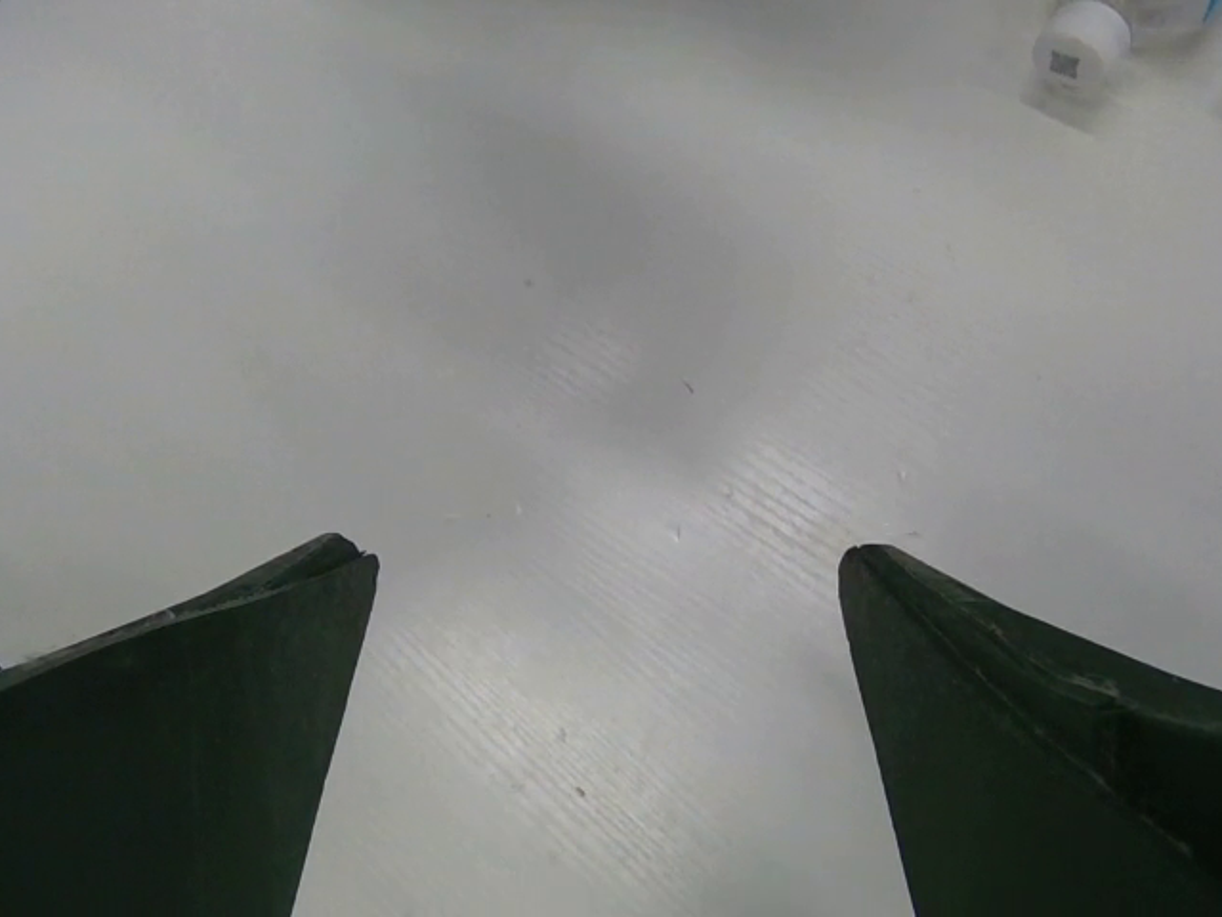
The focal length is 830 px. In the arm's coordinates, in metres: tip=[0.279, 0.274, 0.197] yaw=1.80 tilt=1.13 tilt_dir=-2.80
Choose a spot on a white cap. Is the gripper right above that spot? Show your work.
White cap: pixel (1079, 46)
Where the gripper would land: (714, 614)
Error right in the image ~ 0.145 m
Error up in the image ~ 0.204 m
Image right, in the arm's axes = (cos(yaw), sin(yaw)) = (cos(1.80), sin(1.80)) = (-0.227, 0.974)
Image up, in the arm's axes = (-sin(yaw), cos(yaw)) = (-0.974, -0.227)
Move = error right * image right + error up * image up = 0.145 * (-0.227, 0.974) + 0.204 * (-0.974, -0.227) = (-0.232, 0.095) m
Goal = tip + move = (0.279, 0.274) + (-0.232, 0.095) = (0.047, 0.369) m
Length of the move = sqrt((-0.232)**2 + 0.095**2) = 0.251 m
Lined up (within 0.02 m)? 0.251 >= 0.02, so no
